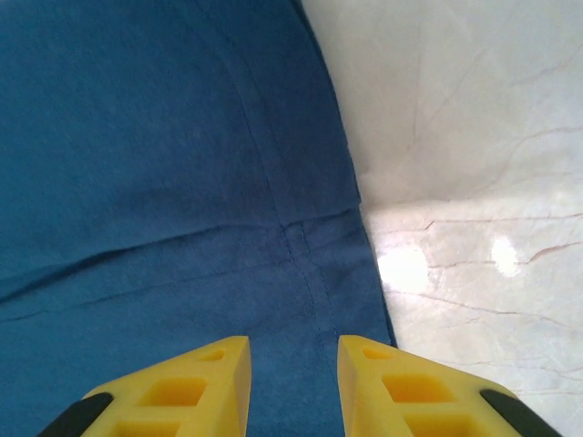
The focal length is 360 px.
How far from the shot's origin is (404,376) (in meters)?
0.07

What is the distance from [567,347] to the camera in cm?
12.7

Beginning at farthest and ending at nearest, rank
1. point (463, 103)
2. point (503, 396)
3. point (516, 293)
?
point (516, 293)
point (463, 103)
point (503, 396)

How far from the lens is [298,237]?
126 mm

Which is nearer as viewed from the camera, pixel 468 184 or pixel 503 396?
pixel 503 396

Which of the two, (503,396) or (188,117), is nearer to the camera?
(503,396)

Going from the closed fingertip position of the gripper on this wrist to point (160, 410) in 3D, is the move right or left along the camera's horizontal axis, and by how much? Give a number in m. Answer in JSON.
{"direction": "left", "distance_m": 0.022}

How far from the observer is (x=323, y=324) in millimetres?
138

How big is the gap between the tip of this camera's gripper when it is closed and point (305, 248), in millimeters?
43

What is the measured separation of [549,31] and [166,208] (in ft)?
0.42

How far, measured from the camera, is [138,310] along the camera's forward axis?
0.15 meters

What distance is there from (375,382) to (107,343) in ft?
0.48

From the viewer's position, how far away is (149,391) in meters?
0.07

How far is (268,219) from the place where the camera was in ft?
0.42

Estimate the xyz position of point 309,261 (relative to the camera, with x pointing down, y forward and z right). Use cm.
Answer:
(1.5, 12.8, 0.8)

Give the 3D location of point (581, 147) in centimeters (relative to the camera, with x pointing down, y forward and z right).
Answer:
(-2.1, 10.0, 8.3)

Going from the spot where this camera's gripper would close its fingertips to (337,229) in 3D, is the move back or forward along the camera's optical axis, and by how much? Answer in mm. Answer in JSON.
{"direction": "forward", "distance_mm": 29}

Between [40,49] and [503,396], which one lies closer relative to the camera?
[503,396]

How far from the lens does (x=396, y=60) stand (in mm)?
100

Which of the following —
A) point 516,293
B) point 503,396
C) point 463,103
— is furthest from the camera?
point 516,293

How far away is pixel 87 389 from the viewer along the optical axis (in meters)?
0.19

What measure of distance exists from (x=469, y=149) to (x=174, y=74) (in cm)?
9.3

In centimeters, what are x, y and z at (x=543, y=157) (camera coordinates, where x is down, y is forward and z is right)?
(-1.8, 10.3, 7.4)

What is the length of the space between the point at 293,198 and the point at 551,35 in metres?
0.08

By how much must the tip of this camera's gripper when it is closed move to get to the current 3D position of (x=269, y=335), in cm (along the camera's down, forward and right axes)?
(1.2, 5.2, -0.9)

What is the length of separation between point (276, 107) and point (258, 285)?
0.07m

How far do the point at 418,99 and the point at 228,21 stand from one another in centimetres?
5.9
